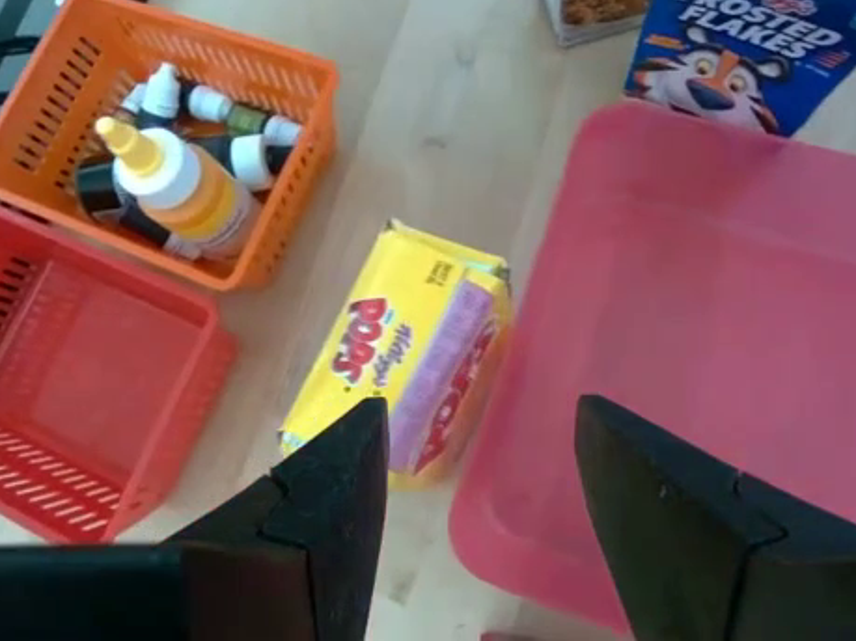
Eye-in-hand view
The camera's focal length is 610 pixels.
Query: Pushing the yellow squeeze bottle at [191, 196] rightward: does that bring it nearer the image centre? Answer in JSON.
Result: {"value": "yes"}
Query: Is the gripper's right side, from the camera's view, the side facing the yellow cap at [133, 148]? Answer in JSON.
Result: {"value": "no"}
